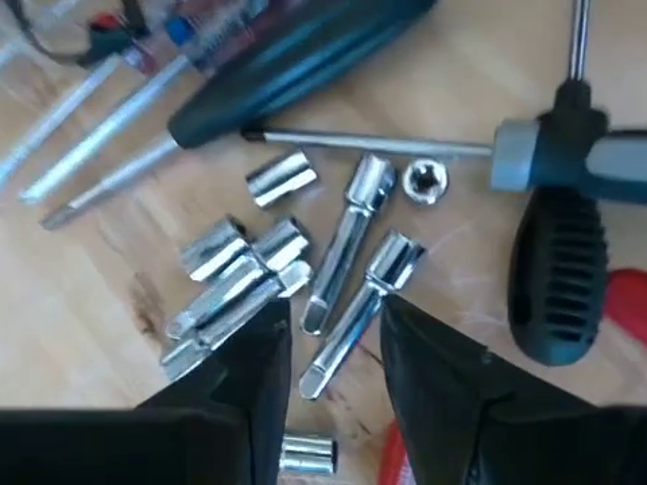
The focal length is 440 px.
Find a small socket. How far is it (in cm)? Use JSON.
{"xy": [423, 181], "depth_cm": 16.4}
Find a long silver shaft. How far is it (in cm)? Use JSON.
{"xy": [139, 101], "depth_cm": 20.2}
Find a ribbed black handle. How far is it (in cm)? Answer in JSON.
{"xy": [333, 31], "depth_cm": 15.9}
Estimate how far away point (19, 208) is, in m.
0.21
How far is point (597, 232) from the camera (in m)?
0.13
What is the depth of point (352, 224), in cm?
16.7
